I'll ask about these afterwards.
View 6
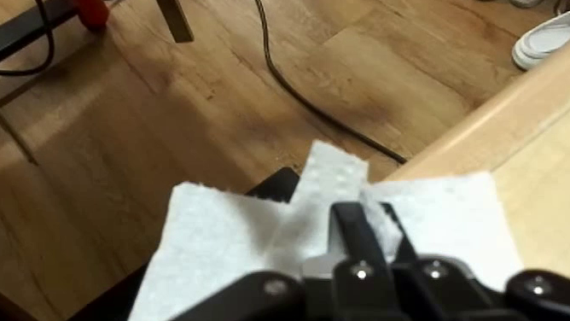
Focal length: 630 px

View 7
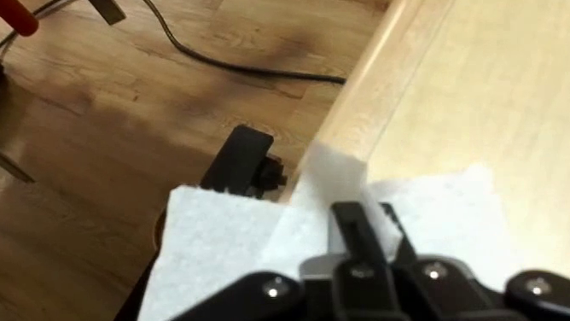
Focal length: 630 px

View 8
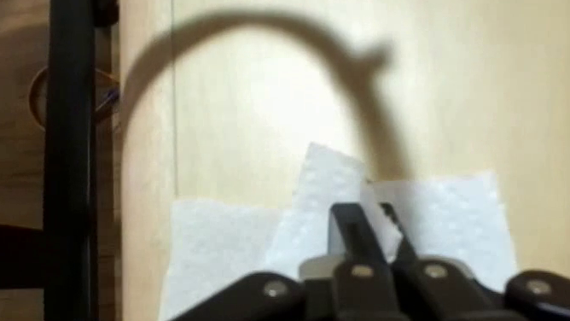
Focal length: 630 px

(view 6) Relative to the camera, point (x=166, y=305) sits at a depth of 172mm.
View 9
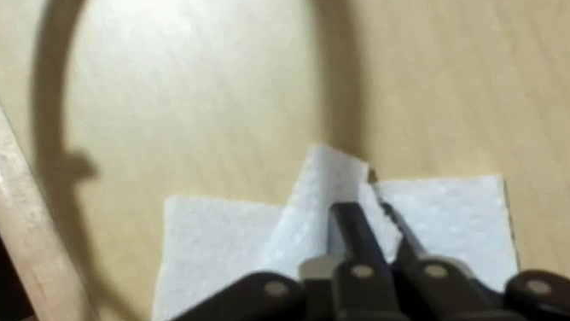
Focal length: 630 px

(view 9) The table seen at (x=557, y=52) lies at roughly 175mm from the camera.
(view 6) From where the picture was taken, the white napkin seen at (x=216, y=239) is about 176mm away.
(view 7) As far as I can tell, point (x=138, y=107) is 1255mm from the camera.
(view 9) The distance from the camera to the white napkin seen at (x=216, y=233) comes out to 182mm.
